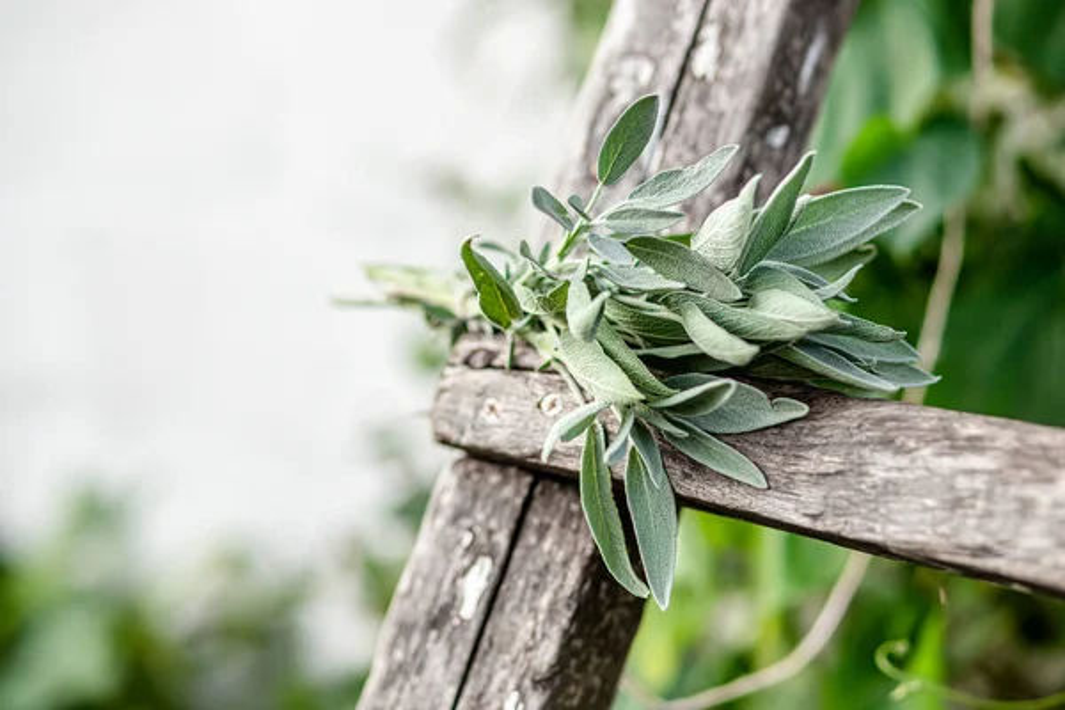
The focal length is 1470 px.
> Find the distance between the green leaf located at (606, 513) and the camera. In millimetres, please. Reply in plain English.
The depth of the green leaf located at (606, 513) is 556 mm.
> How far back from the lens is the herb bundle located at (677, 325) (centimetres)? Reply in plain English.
The camera is separated from the herb bundle located at (677, 325) by 55.4 cm.
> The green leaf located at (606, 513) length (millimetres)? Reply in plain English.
The span of the green leaf located at (606, 513) along its longest direction is 62 mm.
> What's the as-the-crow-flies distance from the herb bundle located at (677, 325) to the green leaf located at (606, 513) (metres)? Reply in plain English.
A string stretched from the herb bundle located at (677, 325) to the green leaf located at (606, 513) would measure 0.076 m.
